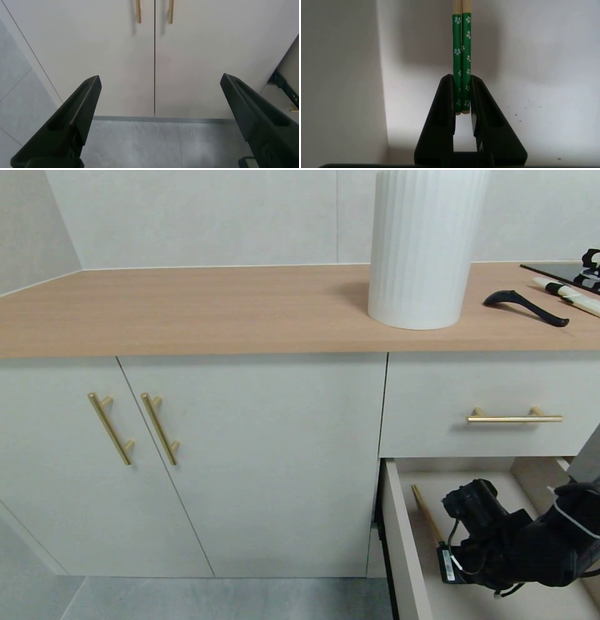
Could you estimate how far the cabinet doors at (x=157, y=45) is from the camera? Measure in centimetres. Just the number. 46.6
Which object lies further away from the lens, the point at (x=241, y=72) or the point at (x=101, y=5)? point at (x=241, y=72)
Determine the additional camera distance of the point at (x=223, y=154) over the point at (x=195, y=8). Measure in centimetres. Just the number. 28.9
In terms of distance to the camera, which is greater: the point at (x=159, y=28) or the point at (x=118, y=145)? point at (x=118, y=145)
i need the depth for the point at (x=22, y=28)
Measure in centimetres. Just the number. 44.2
